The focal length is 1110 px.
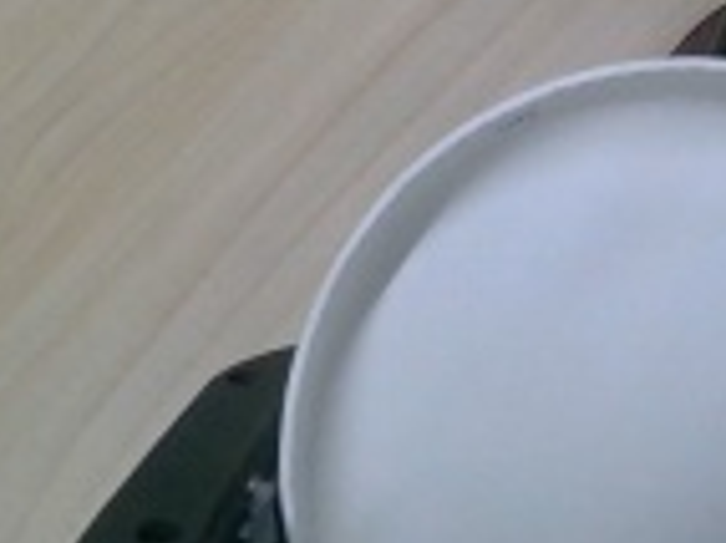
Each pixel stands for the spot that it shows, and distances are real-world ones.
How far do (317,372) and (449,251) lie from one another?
0.013 metres

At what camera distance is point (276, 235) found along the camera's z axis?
27.2 centimetres

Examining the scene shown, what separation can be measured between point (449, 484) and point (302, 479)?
0.035ft

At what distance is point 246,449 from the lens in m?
0.083

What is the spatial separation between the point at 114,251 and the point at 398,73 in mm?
81

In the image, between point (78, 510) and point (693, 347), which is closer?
point (693, 347)

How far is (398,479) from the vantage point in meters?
0.079

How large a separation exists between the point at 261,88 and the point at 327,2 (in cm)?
2.8

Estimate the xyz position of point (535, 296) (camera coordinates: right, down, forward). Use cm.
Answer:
(1.2, 0.2, 7.8)

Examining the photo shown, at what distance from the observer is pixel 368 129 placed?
0.276 meters

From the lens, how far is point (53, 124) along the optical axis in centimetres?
28.8

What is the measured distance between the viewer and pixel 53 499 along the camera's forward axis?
26.3 centimetres

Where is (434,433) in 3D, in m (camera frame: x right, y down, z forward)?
(0.005, 0.012, 0.079)

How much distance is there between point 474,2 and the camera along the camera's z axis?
0.281m

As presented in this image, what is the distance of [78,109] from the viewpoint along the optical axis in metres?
0.288

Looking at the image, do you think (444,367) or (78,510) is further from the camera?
(78,510)

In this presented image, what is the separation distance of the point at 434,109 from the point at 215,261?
0.211 ft

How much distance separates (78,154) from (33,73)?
25mm

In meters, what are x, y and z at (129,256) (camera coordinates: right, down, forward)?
(-0.054, -0.003, 0.276)

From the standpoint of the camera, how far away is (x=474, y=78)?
10.84 inches
